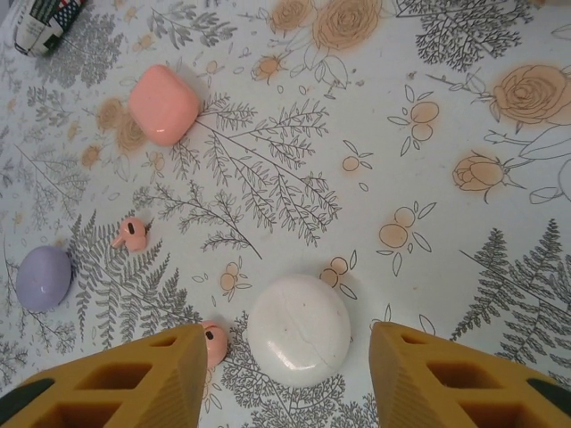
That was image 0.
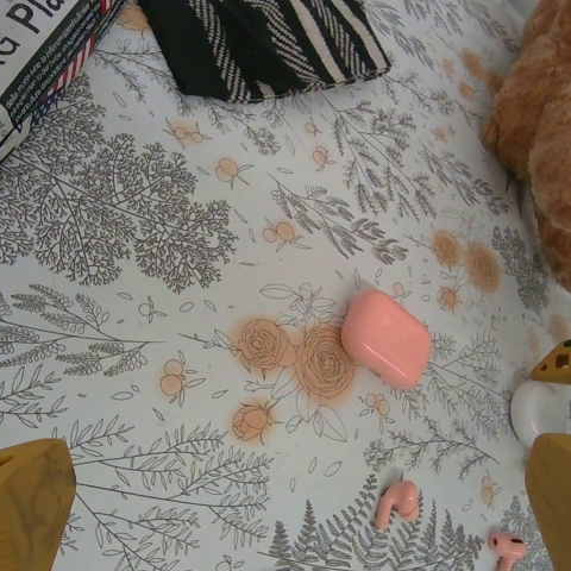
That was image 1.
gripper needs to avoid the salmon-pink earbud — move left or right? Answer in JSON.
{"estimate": "left"}
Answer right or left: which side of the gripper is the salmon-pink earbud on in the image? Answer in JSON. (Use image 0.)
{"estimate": "left"}
